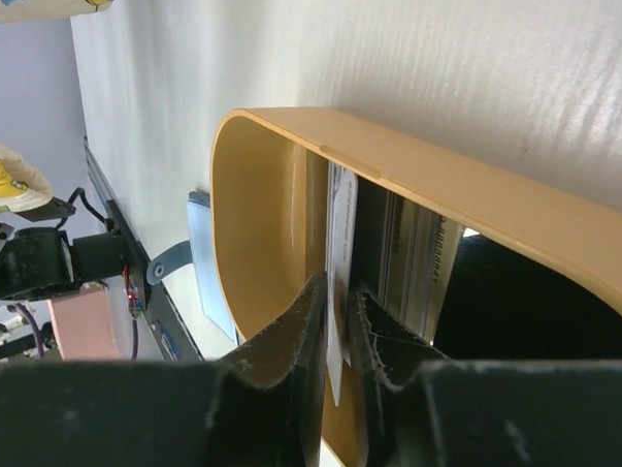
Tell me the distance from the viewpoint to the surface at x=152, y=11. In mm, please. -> 362 millimeters
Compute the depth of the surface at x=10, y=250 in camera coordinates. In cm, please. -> 54.8 centimeters
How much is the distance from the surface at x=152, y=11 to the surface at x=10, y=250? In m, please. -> 0.353 meters
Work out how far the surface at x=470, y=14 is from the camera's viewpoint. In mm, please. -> 122 millimeters
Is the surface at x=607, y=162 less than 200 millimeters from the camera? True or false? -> true
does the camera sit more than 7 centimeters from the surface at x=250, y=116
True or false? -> true
